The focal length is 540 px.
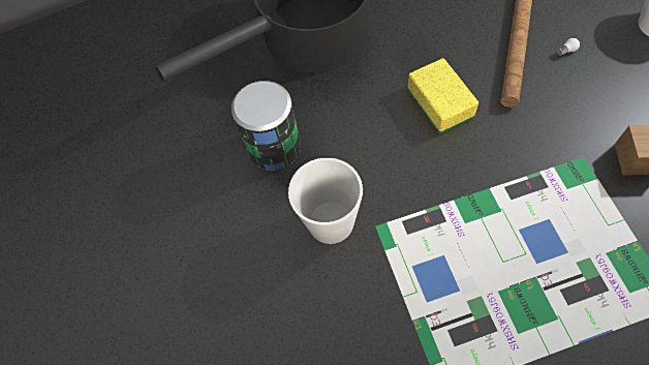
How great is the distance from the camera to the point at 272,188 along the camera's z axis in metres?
0.73

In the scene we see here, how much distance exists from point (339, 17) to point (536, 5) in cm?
31.4

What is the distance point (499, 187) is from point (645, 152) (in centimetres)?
17.9

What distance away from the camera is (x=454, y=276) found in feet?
2.15

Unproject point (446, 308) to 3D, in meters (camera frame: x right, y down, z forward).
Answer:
(0.145, 0.149, 0.639)

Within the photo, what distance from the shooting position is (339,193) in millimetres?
686

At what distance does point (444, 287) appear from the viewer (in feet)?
2.13

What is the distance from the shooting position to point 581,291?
63.5 centimetres

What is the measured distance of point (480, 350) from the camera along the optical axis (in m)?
0.61

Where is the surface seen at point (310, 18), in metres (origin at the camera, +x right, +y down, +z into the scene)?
(-0.022, -0.263, 0.854)

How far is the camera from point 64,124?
2.625 feet

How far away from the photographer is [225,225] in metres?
0.71

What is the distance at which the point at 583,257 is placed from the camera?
0.65m

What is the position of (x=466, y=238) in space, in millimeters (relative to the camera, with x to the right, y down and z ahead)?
(179, 70, 675)

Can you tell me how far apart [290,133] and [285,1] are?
29.8 cm
